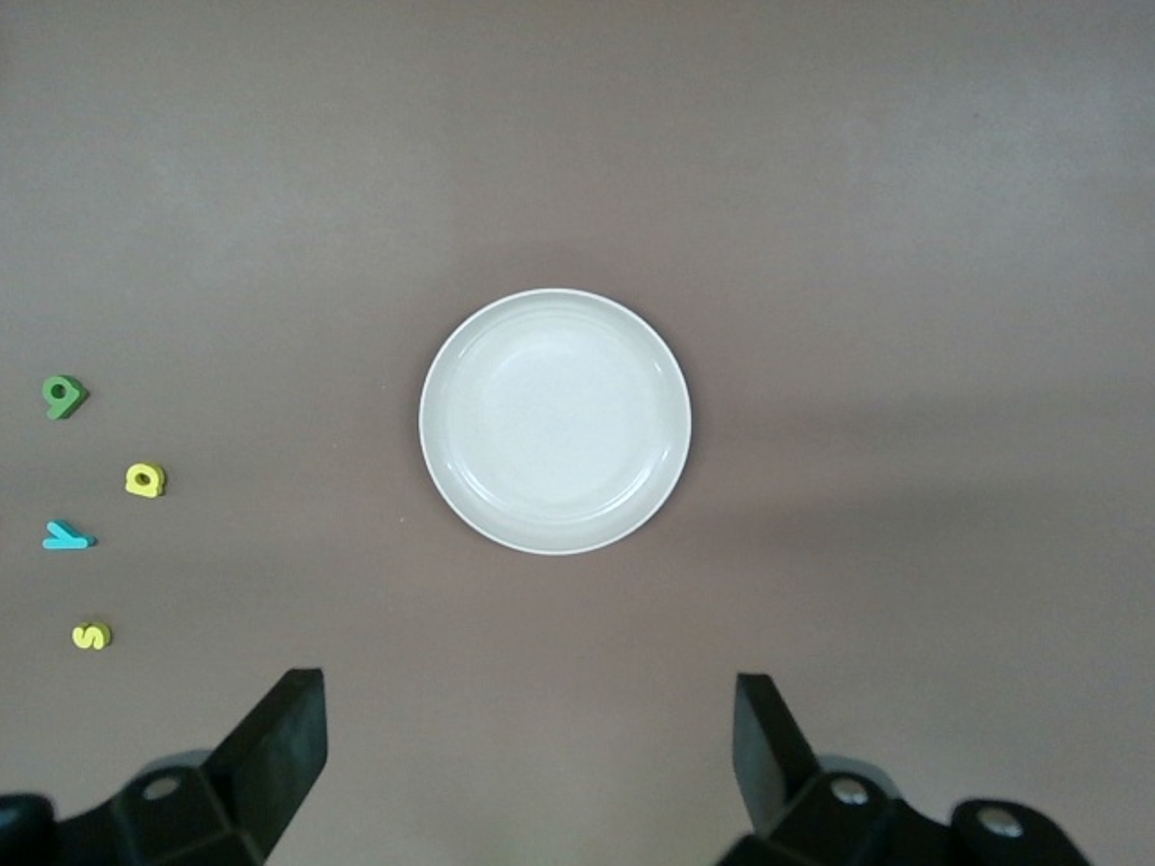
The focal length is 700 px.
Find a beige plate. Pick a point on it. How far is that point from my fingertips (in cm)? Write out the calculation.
Where the fingertips would meet: at (536, 690), depth ≈ 16.4 cm
Beige plate: at (556, 417), depth ≈ 52.9 cm
Forward = object depth - fingertip depth = 52.9 - 16.4 = 36.5 cm
Right of the fingertips ≈ -0.8 cm
Down from the fingertips ≈ -7.3 cm
Total distance = √(forward² + right² + down²) = √(36.5² + (-0.8)² + (-7.3)²) = 37.2 cm
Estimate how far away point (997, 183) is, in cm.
49.8
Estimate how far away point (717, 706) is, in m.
0.583
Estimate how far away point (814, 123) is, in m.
0.489
